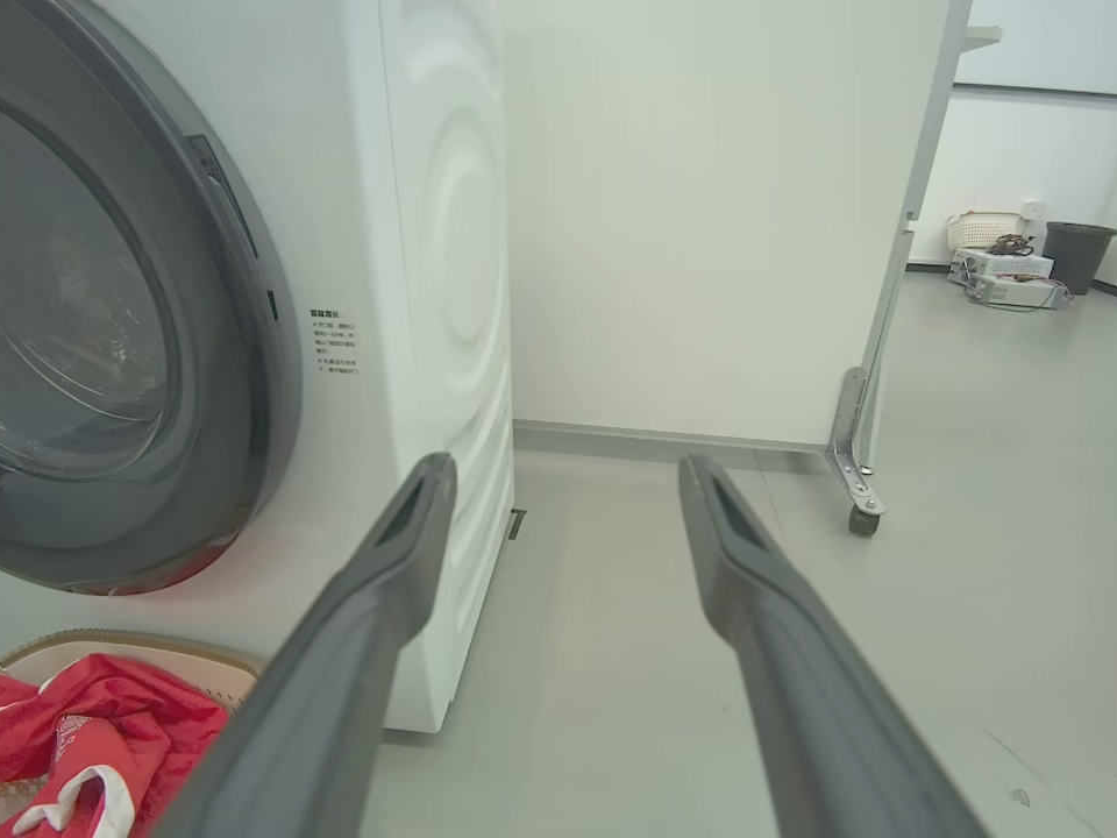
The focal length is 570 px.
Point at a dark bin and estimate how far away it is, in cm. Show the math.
Pixel: (1080, 249)
Edges: (1042, 252), (1101, 262)
Span in the image = √((1101 - 1042)² + (262 - 252)²) = 60 px
Real span ≈ 21.4 cm
Depth = focal length × real span / span in the image = 570 × 21.4 / 60 = 203.3 cm
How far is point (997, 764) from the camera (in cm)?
52.2
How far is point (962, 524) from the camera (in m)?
0.85
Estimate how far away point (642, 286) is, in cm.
89.6
